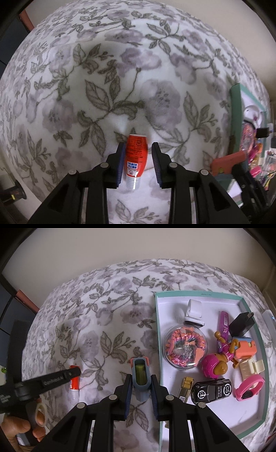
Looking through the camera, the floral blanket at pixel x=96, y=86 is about 144 millimetres away.
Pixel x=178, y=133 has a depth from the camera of 144 millimetres.
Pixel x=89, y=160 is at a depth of 130 millimetres.
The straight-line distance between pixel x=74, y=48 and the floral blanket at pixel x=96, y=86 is 104 millimetres.
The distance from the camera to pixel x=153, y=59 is 156 millimetres.
